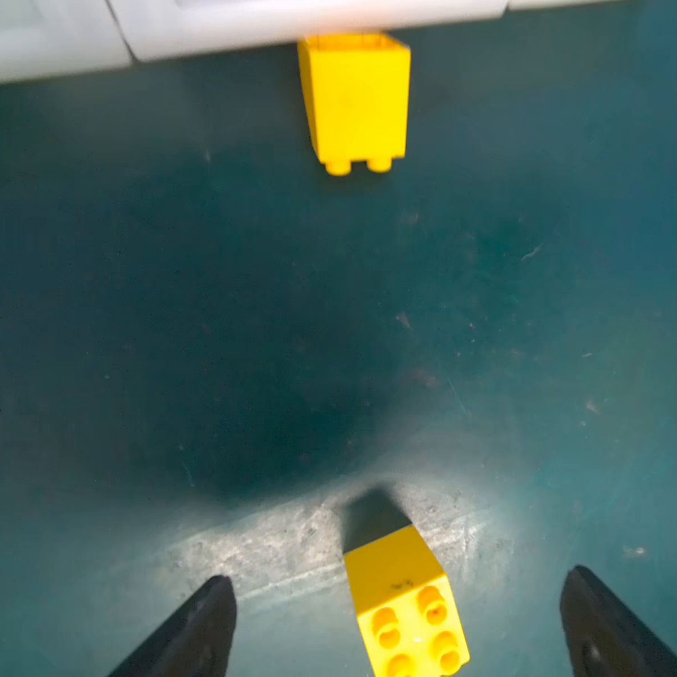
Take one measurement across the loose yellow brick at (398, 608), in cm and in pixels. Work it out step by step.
True span ≈ 3.3 cm
Endpoints: (357, 621), (452, 593)
Span in pixels = √((452 - 357)² + (621 - 593)²) = 99 px
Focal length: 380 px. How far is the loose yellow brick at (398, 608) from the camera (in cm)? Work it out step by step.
Depth = focal length · true span / span in pixels = 380 · 3.3 / 99 = 12.7 cm
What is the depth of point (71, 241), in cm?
12.7
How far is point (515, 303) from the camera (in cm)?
16.9
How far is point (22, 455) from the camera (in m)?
0.13
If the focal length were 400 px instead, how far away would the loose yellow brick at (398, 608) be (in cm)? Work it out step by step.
Depth = focal length · true span / span in pixels = 400 · 3.3 / 99 = 13.3 cm
